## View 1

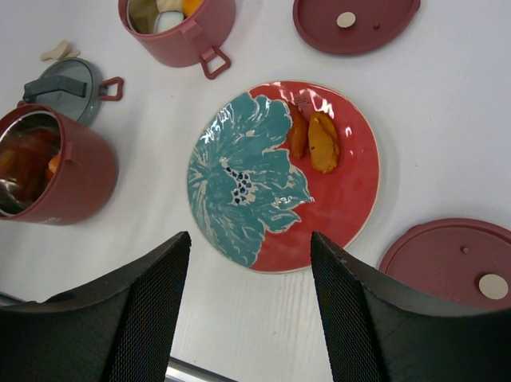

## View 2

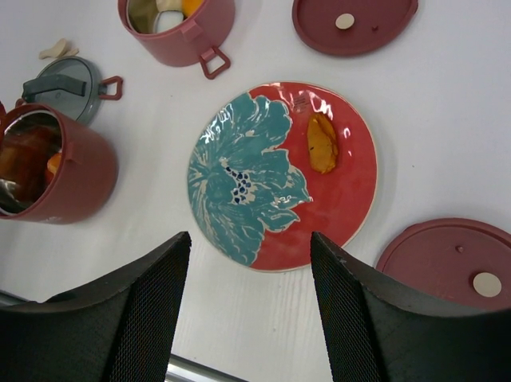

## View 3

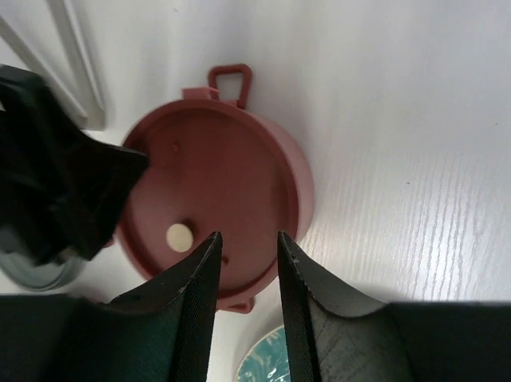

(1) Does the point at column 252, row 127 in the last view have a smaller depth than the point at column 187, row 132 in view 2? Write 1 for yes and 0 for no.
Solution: 1
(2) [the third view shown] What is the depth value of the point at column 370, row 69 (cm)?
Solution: 23.1 centimeters
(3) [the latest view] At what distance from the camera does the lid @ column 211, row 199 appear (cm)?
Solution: 21.6 centimeters
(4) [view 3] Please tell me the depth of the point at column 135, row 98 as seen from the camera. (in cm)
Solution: 29.9 centimeters
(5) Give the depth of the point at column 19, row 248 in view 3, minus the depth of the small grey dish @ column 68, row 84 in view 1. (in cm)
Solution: -30.8 centimeters
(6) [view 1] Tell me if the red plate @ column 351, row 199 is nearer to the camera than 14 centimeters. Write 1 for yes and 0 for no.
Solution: 0
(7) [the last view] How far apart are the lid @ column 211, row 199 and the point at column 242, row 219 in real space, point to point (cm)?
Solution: 2.6 centimeters
